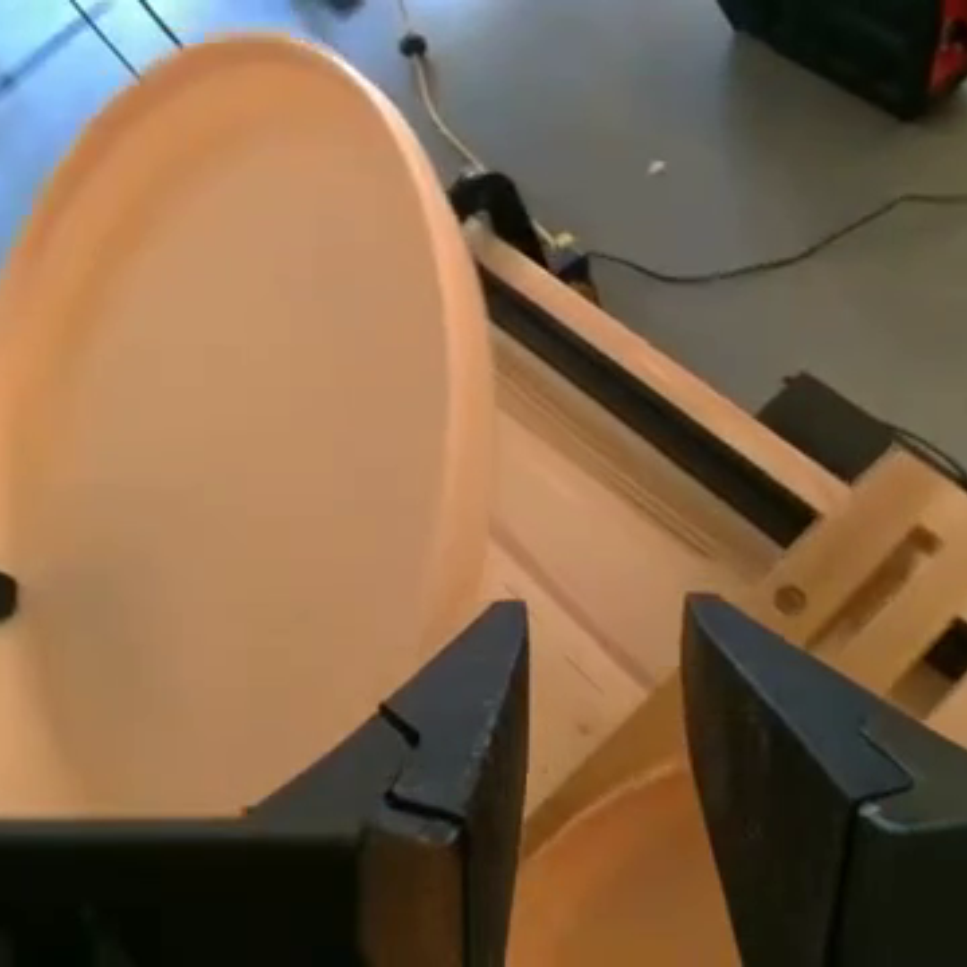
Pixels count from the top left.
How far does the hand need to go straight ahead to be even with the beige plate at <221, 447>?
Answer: roughly 93 mm
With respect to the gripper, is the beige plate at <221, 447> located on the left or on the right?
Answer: left
